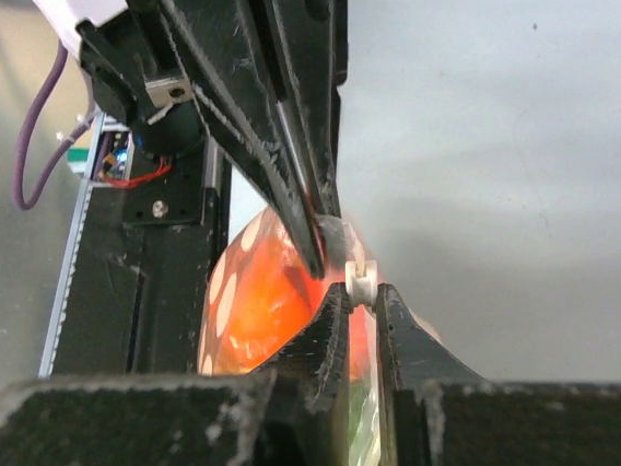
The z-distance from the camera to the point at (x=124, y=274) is 43.4 cm.
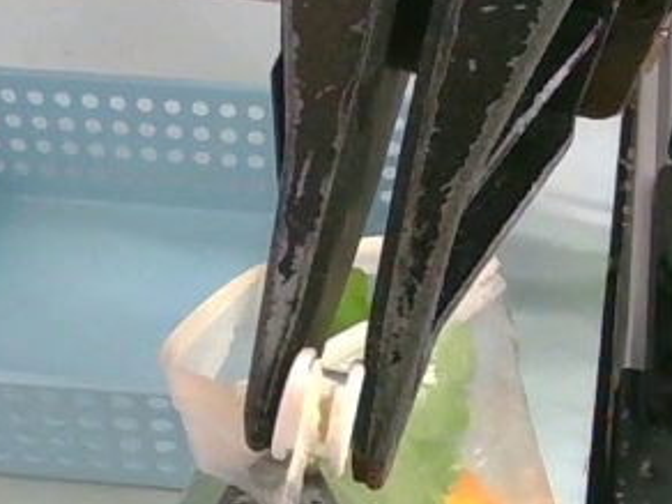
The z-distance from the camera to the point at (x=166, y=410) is 38.6 cm.
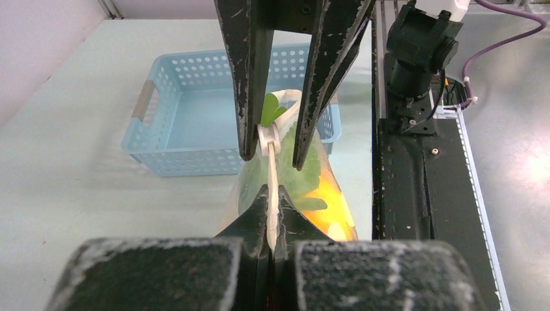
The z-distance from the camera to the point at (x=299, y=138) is 12.7 cm.
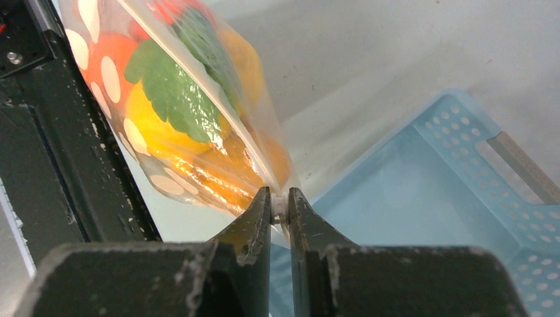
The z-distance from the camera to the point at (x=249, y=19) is 37.1 cm.
